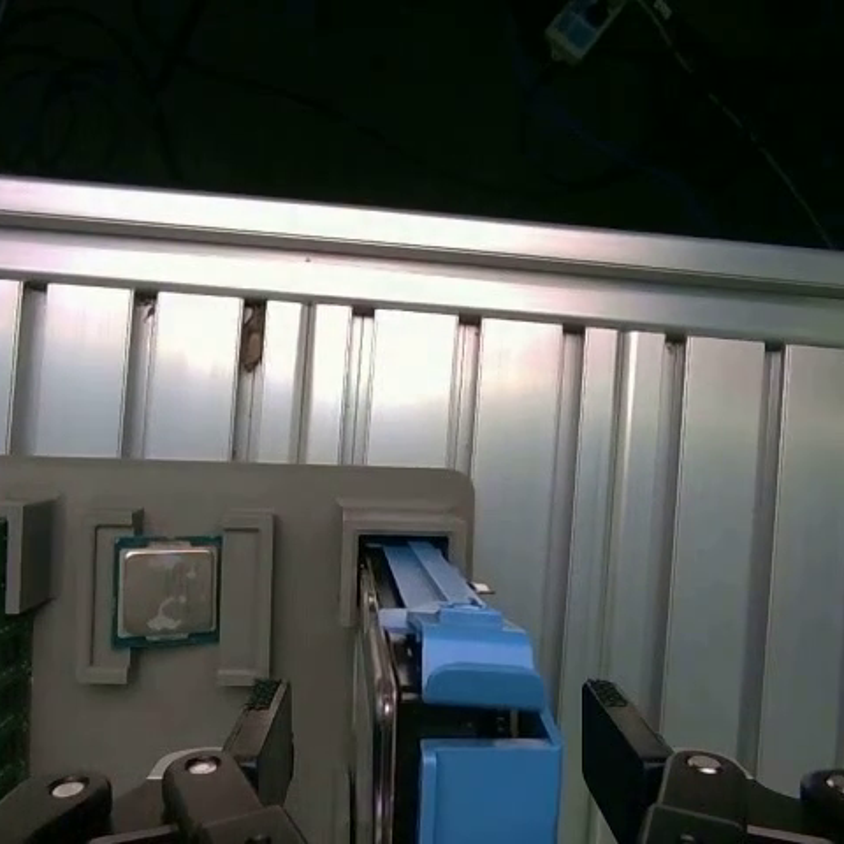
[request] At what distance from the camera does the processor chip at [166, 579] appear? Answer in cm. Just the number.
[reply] 23.5
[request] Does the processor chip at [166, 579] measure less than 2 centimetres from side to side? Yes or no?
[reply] no
